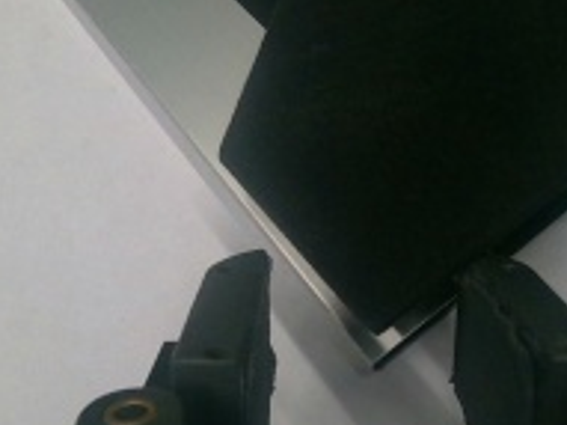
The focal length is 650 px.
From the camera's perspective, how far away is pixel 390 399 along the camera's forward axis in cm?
11.2

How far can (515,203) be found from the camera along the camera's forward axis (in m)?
0.103

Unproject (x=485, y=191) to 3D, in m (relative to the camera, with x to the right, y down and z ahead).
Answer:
(0.031, -0.003, 0.099)

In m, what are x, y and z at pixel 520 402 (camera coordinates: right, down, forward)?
(0.026, 0.021, 0.068)

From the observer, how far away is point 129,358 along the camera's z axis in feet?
0.425

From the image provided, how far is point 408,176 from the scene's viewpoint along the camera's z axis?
101 mm

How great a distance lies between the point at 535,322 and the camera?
0.072 metres

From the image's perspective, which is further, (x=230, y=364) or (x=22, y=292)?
(x=22, y=292)

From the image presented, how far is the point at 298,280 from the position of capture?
0.112 m

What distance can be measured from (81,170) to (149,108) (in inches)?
0.85

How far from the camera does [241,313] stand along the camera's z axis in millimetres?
81

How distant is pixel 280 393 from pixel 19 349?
5.9cm

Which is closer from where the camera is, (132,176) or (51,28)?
(132,176)

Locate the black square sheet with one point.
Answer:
(455,78)

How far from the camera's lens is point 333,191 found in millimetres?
107

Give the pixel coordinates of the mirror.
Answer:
(141, 13)

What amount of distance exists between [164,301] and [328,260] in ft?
0.134

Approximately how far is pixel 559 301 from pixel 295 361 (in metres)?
0.056

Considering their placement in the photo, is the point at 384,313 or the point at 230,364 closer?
the point at 230,364
